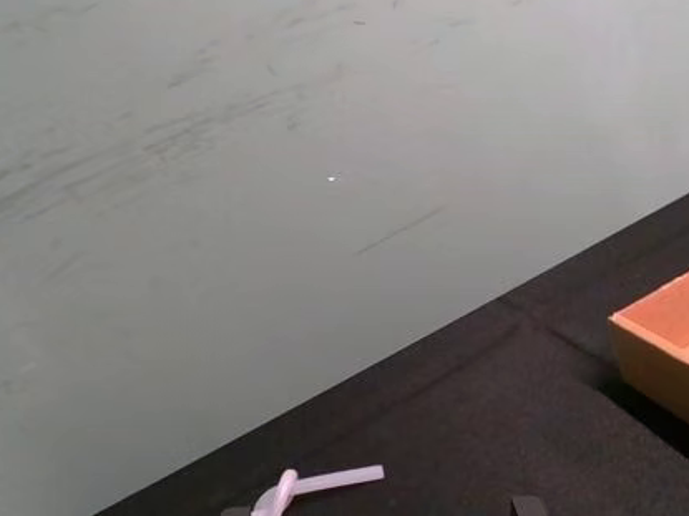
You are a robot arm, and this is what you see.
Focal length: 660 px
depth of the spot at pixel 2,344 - 0.632 metres.
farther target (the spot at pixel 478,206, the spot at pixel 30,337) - The spot at pixel 478,206.
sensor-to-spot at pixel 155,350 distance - 0.682 metres.
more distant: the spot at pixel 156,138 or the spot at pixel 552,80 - The spot at pixel 552,80.
